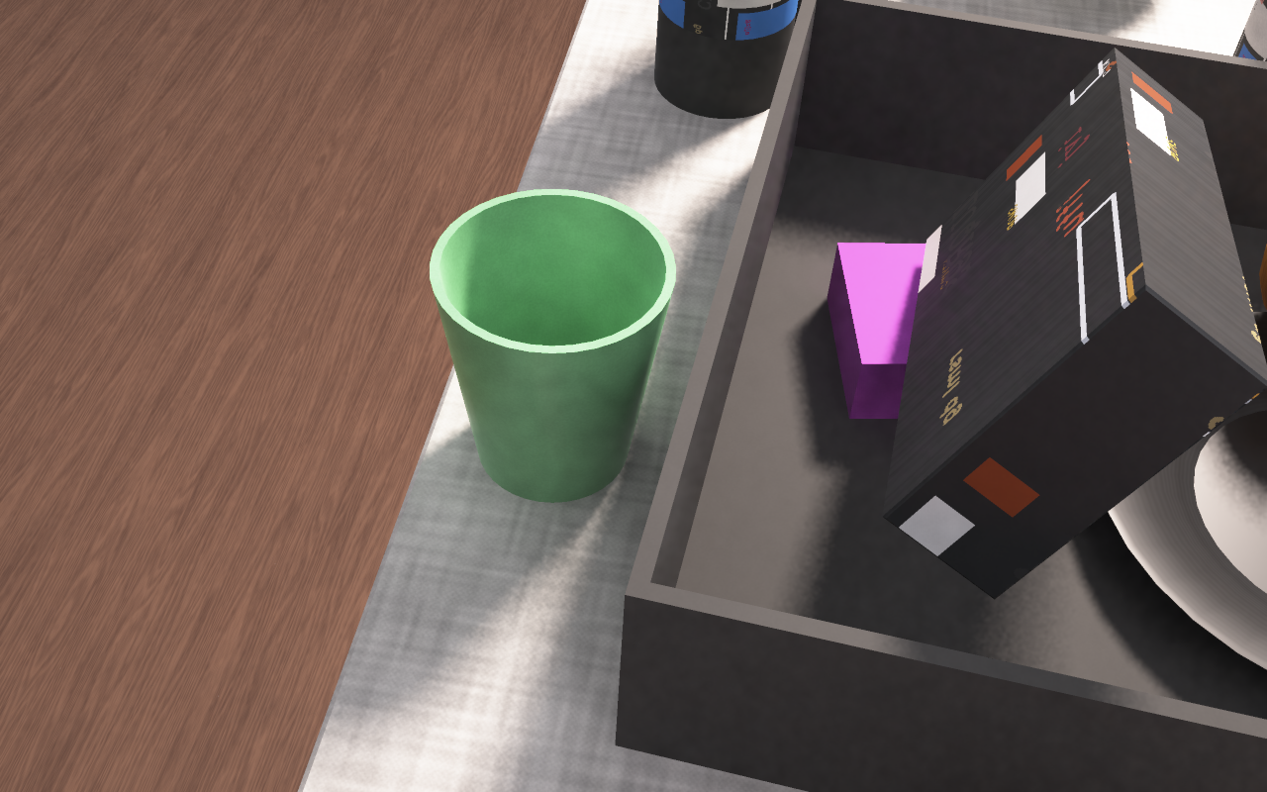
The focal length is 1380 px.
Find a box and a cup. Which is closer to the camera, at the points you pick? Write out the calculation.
Box: pixel (1070, 332), depth ≈ 33.2 cm
Cup: pixel (552, 297), depth ≈ 46.6 cm
Compare the depths: 33.2 < 46.6
Closer: box
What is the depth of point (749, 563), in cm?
44.2
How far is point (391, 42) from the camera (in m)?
2.226
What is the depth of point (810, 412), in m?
0.488
